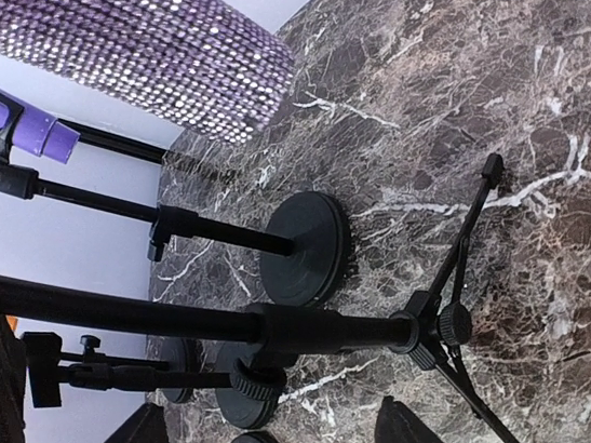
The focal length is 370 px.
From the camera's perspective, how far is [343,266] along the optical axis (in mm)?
303

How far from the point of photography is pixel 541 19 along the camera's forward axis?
20.3cm

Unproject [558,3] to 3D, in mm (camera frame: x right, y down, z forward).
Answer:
(195, -160, 193)

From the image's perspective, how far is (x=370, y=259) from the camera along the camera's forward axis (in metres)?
0.291

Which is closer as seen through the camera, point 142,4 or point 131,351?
point 142,4

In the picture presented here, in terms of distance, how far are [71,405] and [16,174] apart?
564 millimetres

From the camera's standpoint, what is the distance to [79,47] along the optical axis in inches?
2.56

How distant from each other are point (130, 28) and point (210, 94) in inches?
1.00

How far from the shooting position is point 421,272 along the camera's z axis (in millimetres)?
252

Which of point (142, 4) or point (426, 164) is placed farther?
point (426, 164)

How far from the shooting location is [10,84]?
565 millimetres

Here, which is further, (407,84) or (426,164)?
(407,84)

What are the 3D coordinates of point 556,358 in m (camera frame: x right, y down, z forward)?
(0.149, 0.075, 0.164)

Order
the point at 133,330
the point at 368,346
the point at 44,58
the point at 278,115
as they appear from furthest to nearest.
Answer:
the point at 278,115 → the point at 368,346 → the point at 133,330 → the point at 44,58

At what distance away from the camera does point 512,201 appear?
8.21 inches

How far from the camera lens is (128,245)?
741 millimetres

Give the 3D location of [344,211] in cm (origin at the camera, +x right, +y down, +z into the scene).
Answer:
(4.3, -0.9, 32.5)

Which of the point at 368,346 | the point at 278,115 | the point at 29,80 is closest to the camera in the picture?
the point at 368,346

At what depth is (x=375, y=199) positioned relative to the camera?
0.986ft

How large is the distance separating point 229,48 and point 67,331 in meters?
0.710

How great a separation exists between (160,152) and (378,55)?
0.650 metres

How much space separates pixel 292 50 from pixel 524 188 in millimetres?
362

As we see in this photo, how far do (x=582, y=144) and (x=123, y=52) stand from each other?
238 mm
